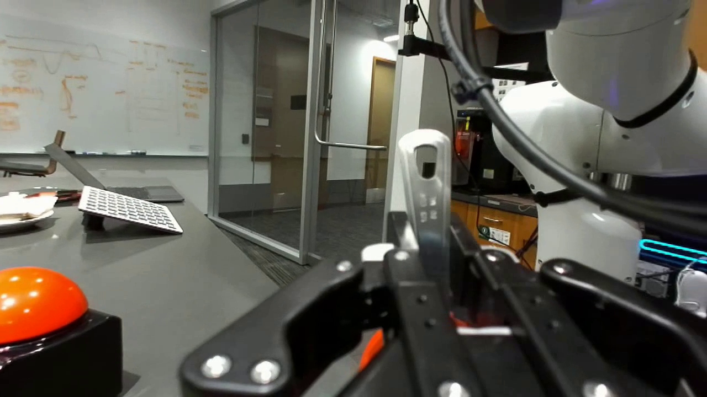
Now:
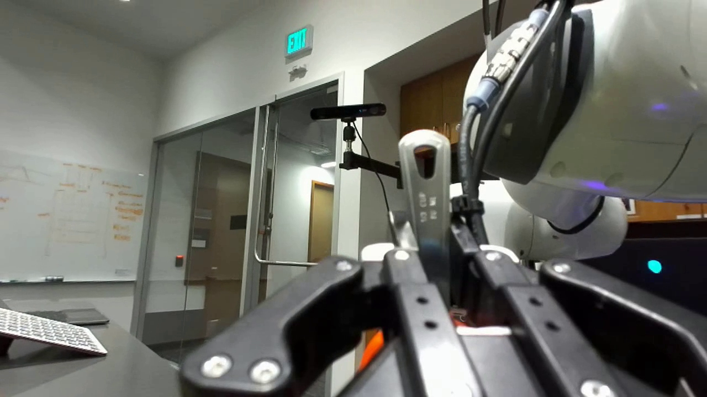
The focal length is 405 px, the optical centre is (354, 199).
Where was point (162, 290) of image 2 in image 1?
[232, 165]
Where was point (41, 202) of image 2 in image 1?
[116, 79]
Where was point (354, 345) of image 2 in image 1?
on the gripper
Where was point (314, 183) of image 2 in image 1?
[375, 59]
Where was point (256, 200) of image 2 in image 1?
[315, 79]
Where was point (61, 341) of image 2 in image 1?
[143, 220]
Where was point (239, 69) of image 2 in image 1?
out of view
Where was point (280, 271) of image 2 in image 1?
[340, 152]
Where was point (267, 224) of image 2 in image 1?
[326, 105]
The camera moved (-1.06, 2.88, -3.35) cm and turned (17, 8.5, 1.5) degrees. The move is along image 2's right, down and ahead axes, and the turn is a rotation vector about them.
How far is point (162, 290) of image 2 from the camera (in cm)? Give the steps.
Match in image 1: (232, 165)
Lens distortion: small
With the camera's turn undone = (232, 165) rotated by (-17, -8.5, -1.5) degrees = (160, 293)
Shift in y = 293 − 290 = 3 px, too small to triangulate
Depth ≈ 447.8 cm
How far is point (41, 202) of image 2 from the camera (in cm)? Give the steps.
Match in image 1: (116, 79)
Lens distortion: small
With the camera's turn undone = (116, 79) rotated by (-17, -8.5, -1.5) degrees = (38, 204)
Shift in x = 38 − 41 = -3 px, too small to triangulate
Depth ≈ 383.1 cm
